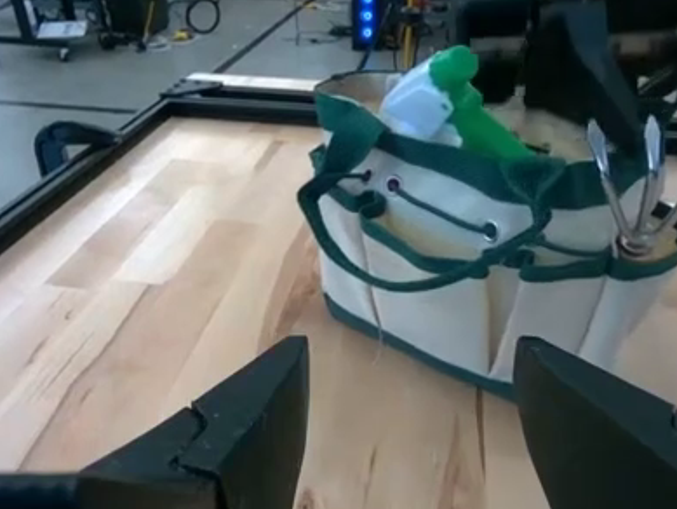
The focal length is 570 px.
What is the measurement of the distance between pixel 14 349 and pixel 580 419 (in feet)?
1.197

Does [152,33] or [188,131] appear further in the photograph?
[152,33]

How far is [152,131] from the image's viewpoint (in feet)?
2.141

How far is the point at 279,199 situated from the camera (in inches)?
20.59

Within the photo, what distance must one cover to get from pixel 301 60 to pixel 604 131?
3.777m

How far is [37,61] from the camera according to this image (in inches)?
152.45

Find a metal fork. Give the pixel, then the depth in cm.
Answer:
(651, 178), 22.9 cm

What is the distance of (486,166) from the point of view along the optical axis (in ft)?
0.776

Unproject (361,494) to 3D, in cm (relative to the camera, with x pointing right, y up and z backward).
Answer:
(1.1, -11.6, -27.1)

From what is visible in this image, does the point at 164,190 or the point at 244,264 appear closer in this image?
the point at 244,264

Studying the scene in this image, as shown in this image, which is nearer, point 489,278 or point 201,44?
point 489,278

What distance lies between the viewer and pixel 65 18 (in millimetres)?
3785

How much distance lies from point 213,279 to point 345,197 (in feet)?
0.570

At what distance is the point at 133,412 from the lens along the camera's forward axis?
31.4 cm

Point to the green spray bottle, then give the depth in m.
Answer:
(455, 91), 0.232 m

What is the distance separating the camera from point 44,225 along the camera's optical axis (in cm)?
48.0

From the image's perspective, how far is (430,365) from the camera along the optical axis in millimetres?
337

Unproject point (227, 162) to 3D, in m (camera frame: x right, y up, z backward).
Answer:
(-0.114, 0.094, -0.588)

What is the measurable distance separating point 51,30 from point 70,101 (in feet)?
2.823
